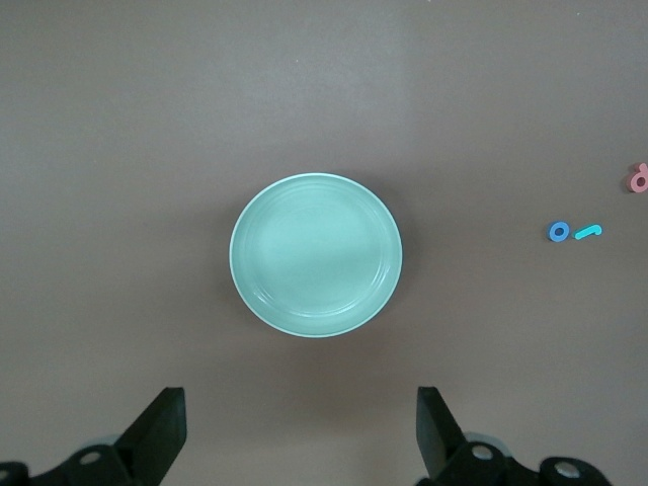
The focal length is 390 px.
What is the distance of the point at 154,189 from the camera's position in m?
0.448

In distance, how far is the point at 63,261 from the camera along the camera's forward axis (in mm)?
467

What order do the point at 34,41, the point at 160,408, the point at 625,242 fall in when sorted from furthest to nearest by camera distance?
the point at 625,242 → the point at 34,41 → the point at 160,408

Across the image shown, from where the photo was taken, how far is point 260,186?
453 mm

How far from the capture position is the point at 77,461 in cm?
10.1

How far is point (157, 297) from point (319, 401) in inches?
9.94

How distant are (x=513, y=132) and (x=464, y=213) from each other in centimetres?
10.6

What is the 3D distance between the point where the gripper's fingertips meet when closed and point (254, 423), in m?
0.423

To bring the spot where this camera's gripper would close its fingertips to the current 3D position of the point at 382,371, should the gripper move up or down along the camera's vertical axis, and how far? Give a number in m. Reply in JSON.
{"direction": "down", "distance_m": 0.102}

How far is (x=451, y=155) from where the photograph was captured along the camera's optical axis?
1.479ft

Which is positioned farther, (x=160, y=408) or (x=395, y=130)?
(x=395, y=130)

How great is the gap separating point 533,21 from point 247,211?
37.0 centimetres

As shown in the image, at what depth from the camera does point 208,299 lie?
48.7 cm

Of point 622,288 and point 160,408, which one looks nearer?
point 160,408

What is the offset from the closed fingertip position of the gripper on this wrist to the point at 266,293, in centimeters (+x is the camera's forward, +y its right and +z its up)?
(31.4, -6.3, 0.7)

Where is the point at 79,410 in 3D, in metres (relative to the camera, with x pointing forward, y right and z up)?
(0.521, -0.332, -0.219)

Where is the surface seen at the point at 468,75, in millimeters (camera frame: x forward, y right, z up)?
(429, 155, 189)

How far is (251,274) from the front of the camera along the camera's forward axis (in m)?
0.470

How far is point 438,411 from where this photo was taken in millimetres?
127

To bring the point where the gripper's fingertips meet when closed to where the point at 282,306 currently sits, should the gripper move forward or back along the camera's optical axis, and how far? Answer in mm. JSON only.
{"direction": "forward", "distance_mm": 318}

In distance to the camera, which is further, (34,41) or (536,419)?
(536,419)

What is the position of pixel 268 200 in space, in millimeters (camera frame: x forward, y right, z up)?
(447, -66, 53)

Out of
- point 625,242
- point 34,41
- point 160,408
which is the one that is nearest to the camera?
point 160,408

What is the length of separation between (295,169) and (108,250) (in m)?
0.243

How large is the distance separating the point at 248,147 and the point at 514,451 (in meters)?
0.559

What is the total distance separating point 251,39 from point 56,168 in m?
0.262

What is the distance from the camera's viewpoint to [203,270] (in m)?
0.476
